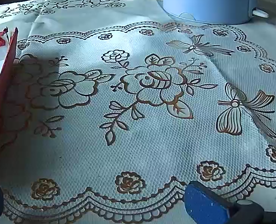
The camera's distance to the surface at (233, 33) is greater than its distance to the surface at (201, 144) by 0.161 m.
From the surface at (201, 144) to the surface at (268, 172) it is 0.052 m.
The estimated distance from the surface at (233, 33) to the surface at (82, 127) is 0.253 m.
From where the picture was taken, the surface at (216, 9) is about 0.373 m away.
The vector from the surface at (216, 9) to the surface at (226, 142) has a length of 0.249 m.
The surface at (66, 54) is at a depth of 0.309 m.
The distance from the camera to the surface at (82, 127) is 0.207 m.
For the surface at (268, 172) versus the surface at (226, 142), closer to the camera is the surface at (268, 172).
